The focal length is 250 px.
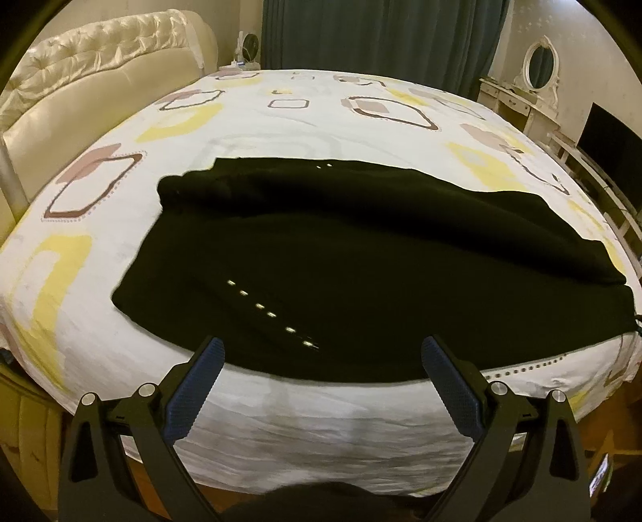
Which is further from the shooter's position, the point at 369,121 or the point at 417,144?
the point at 369,121

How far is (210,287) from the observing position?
0.184 m

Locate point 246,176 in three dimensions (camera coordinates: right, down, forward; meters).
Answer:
(-0.078, -0.094, 0.229)

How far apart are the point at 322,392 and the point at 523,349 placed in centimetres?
18.8

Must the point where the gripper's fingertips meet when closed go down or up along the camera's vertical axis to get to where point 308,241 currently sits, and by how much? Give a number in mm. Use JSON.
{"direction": "up", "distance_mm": 59}

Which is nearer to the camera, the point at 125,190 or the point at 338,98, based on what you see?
the point at 125,190

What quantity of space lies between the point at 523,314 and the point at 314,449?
8.99 inches

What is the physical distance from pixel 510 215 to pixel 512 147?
0.645 meters

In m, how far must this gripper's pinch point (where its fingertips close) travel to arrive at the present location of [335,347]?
0.040

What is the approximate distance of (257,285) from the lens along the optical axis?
18.7 centimetres

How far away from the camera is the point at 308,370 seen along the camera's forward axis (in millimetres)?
155

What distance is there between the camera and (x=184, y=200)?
0.770 feet

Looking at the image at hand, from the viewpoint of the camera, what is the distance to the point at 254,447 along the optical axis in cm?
12.5

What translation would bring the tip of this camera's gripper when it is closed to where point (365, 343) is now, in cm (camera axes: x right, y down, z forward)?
(3.0, 1.8, 3.6)

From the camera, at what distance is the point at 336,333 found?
17.0 centimetres

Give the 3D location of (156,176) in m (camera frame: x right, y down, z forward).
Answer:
(-0.269, -0.150, 0.312)

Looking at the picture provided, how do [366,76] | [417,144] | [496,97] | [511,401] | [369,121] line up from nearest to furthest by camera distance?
[511,401] → [417,144] → [369,121] → [366,76] → [496,97]

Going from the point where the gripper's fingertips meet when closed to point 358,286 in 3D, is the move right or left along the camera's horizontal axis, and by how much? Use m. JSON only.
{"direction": "right", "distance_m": 0.028}

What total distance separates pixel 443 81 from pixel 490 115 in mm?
1839

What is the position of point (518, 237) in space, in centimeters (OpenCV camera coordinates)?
(22.9, -3.6, 22.1)

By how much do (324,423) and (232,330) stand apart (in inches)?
3.59

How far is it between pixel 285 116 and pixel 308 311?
1.577 ft

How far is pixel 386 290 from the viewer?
19.2 centimetres

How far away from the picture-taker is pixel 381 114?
21.04 inches

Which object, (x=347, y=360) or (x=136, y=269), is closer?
(x=347, y=360)

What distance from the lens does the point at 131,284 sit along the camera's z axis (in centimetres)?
18.0

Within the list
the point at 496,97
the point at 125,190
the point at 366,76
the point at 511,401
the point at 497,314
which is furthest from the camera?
the point at 496,97
